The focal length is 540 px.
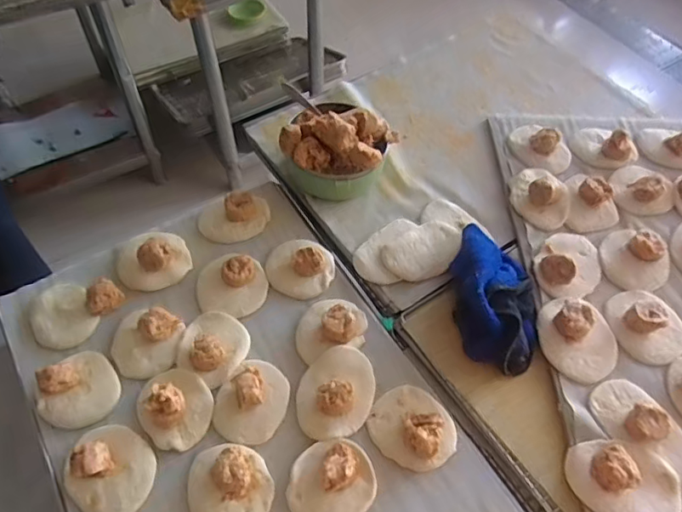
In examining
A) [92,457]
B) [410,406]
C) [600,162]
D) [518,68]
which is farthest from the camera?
[518,68]

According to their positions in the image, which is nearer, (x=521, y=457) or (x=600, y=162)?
(x=521, y=457)

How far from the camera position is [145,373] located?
624mm

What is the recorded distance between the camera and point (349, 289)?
27.69 inches

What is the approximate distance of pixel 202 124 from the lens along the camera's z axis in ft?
5.197

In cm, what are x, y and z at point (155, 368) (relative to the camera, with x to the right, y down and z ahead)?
(-21.7, 13.2, 62.7)

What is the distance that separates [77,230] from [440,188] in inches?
56.57

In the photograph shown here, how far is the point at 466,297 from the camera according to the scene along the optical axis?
62.3 cm

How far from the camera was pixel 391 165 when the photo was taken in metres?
0.805

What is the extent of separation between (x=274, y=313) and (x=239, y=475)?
0.201 metres

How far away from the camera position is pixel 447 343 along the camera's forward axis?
661mm

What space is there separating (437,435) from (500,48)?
733mm

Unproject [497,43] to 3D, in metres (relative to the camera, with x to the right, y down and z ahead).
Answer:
(0.290, -0.395, 0.998)

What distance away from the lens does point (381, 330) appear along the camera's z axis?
2.197 feet

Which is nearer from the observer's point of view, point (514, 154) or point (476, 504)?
point (476, 504)

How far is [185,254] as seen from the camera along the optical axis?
70.5cm

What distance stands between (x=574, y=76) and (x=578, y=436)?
63.3 cm

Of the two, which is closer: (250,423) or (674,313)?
(250,423)

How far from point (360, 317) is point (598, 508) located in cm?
31.8

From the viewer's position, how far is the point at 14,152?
1.682 metres

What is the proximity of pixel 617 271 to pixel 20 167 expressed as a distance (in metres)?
1.722

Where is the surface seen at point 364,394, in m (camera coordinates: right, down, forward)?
(0.027, 0.157, 0.611)

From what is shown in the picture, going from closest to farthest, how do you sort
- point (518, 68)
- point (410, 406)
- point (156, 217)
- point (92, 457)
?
point (92, 457) → point (410, 406) → point (518, 68) → point (156, 217)
